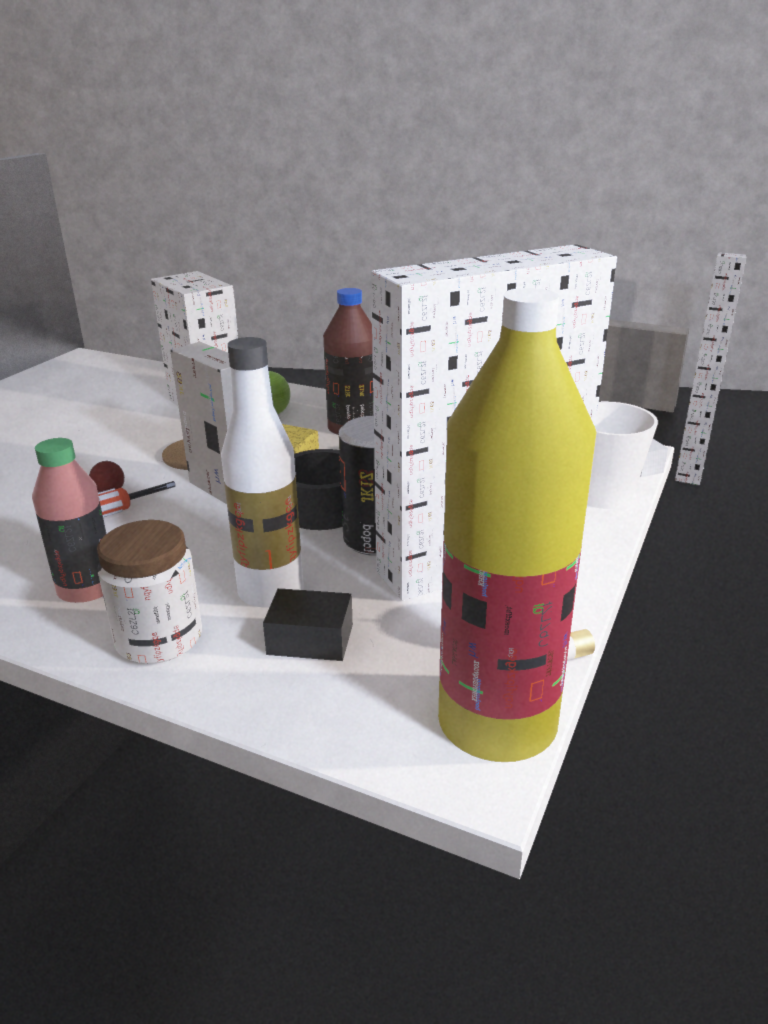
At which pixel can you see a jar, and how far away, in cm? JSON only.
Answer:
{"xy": [149, 591], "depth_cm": 61.9}

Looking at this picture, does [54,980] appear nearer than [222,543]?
No

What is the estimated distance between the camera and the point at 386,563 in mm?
742

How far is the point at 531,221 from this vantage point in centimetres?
314.0

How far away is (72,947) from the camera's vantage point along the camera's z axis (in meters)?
1.299

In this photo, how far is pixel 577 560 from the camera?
1.664ft

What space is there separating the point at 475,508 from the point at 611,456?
39.7 cm

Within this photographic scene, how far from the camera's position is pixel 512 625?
506 mm

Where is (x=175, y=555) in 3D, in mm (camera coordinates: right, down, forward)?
(-159, 33, 626)

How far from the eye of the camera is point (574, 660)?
0.657 meters

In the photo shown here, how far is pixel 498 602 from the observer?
1.639ft

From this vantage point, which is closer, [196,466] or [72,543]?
[72,543]

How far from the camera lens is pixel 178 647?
65.5 centimetres

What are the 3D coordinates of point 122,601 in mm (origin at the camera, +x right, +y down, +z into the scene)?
(-199, 68, 623)

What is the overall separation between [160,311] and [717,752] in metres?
1.341

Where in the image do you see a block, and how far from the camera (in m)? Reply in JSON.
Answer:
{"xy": [308, 624], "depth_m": 0.648}

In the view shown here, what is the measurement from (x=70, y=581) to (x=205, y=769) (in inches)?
39.45

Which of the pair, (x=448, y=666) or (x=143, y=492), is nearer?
(x=448, y=666)

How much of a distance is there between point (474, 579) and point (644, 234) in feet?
9.731
